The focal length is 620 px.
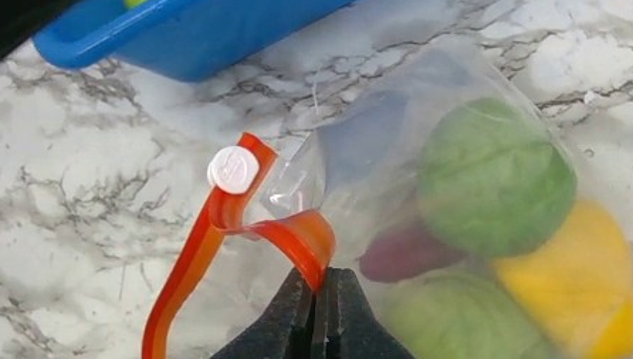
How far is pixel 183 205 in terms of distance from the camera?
49.3 centimetres

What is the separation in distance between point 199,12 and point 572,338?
0.297 m

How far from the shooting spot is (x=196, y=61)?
18.64 inches

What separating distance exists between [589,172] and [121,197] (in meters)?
0.364

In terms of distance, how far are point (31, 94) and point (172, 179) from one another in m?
0.196

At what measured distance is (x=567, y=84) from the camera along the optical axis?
0.390 m

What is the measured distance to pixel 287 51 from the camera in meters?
0.487

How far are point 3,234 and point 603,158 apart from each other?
50.5 cm

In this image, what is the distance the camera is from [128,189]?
0.520 m

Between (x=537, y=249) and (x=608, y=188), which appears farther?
(x=608, y=188)

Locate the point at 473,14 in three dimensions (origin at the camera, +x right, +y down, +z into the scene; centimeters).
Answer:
(11.0, -11.5, 42.8)

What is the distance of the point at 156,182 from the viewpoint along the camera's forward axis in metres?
0.510

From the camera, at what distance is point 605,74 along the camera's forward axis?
38.1cm

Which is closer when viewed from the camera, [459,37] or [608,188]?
[608,188]

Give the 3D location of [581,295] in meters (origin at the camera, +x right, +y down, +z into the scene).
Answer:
(0.127, 0.056, 0.284)

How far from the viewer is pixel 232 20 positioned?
0.432 metres

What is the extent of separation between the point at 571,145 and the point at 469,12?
0.396ft

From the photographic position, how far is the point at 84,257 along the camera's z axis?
52.4cm

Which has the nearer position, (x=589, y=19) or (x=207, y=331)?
(x=589, y=19)

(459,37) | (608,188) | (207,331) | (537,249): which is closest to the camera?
(537,249)

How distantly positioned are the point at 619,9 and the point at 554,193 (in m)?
0.184

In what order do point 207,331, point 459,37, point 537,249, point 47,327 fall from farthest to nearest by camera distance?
point 47,327, point 207,331, point 459,37, point 537,249

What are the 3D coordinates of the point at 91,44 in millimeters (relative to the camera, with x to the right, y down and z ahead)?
(-139, -83, 392)
